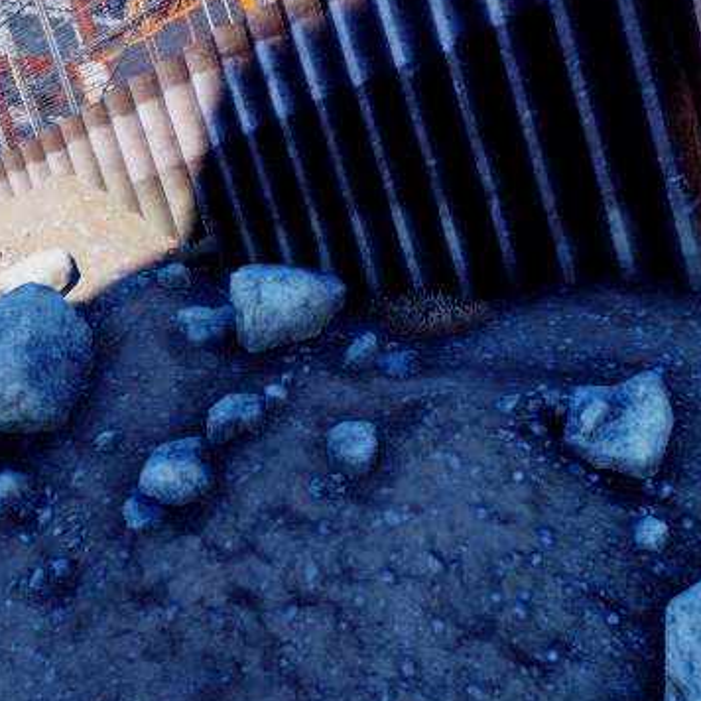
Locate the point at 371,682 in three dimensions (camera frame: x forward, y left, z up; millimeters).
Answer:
(3498, -84, -1693)

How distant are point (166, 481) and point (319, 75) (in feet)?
14.9

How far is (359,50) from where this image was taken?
6321mm

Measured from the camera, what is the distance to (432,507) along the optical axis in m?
4.14

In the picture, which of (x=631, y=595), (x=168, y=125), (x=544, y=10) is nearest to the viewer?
(x=631, y=595)

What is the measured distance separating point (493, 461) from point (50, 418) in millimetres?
3570

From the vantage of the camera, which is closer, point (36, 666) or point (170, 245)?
point (36, 666)

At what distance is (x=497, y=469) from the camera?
13.8 ft

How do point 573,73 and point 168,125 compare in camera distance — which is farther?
point 168,125

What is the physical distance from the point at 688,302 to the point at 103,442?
5.02 meters

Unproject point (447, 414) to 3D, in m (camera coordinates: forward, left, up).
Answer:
(4.58, -0.66, -0.42)

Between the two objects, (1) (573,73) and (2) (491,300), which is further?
(2) (491,300)

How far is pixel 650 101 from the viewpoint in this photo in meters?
5.42

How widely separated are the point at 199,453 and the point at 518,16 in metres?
4.78

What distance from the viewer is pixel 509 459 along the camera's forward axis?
4.21 meters

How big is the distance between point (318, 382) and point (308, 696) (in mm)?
2328

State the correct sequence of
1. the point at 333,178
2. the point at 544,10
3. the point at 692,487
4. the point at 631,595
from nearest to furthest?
1. the point at 631,595
2. the point at 692,487
3. the point at 544,10
4. the point at 333,178

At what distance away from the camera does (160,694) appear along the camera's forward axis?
11.8ft

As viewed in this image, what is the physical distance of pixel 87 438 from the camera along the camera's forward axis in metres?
5.15

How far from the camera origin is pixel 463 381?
4.85m

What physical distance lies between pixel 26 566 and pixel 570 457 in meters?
3.63

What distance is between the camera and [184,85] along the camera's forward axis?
746cm

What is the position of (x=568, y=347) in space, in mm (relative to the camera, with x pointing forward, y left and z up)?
(5263, -1717, 59)
